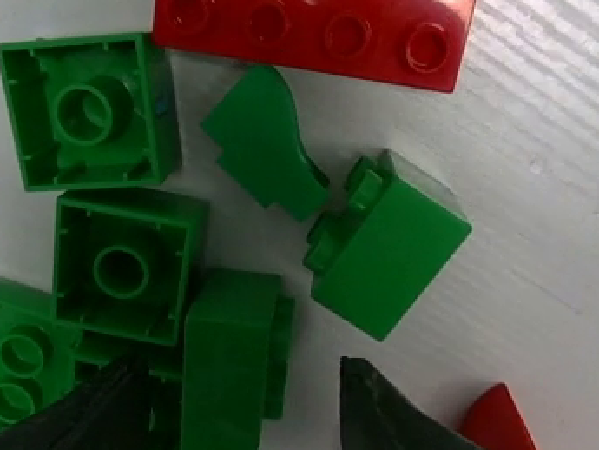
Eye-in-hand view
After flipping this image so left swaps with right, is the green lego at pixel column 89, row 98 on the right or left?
right
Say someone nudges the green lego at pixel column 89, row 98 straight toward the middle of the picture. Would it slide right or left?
right
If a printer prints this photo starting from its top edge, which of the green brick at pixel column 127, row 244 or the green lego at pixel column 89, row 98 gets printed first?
the green lego
